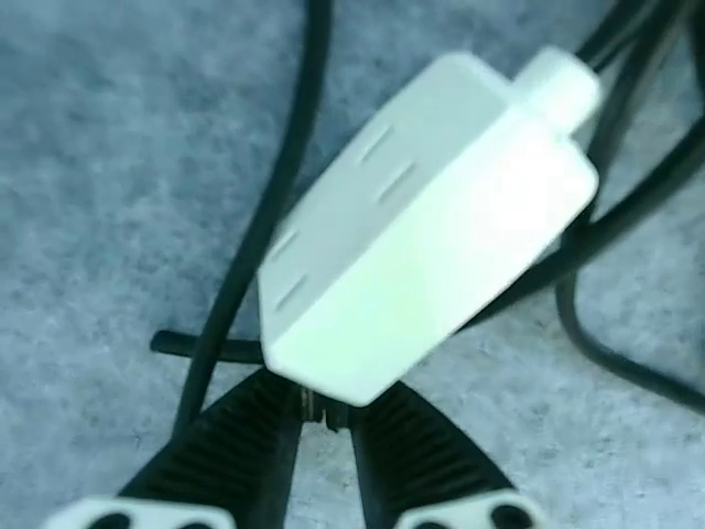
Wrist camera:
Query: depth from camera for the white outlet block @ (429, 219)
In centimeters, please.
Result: Around 7.5 cm.
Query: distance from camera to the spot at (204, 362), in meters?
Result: It's 0.114 m away.
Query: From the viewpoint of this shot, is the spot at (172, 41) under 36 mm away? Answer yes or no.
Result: No
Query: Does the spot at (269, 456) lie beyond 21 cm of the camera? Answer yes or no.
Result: No
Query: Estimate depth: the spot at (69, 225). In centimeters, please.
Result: Roughly 10.2 cm from the viewpoint.
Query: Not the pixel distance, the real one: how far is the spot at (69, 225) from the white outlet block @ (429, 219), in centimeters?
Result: About 7.6 cm.
